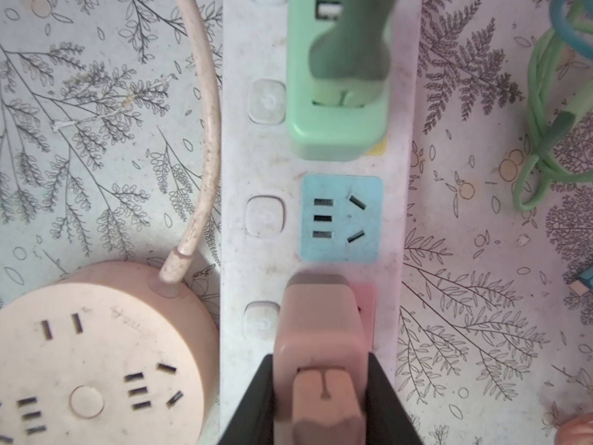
1. Which would a vertical shutter slit moving right-to-left across the frame expose last, the white strip at (x=397, y=226) or the round pink hub at (x=86, y=367)?
The round pink hub.
2. If the blue socket at (x=342, y=219) were pushed toward the right edge of the photo, would it get horizontally farther from the round pink hub at (x=86, y=367)?
Yes.
3. If a horizontal line swept up the image from its bottom edge, which would it touch first, the round pink hub at (x=86, y=367) or the white strip at (x=397, y=226)?
The round pink hub.
4. Suppose the image is mirrored so that its top and bottom trade places. Is the white strip at (x=397, y=226) then on the left or right side?
Right.
5. Using a heat-style depth colormap where near is light and far is dark, would the plug at (x=318, y=328) or the blue socket at (x=342, y=219) be the lighter patch? Answer the plug at (x=318, y=328) or the blue socket at (x=342, y=219).
The plug.
6. If the photo is rotated 90 degrees clockwise, which ends up farther right: the white strip at (x=397, y=226) or the pink socket at (x=366, y=299)?
The white strip.
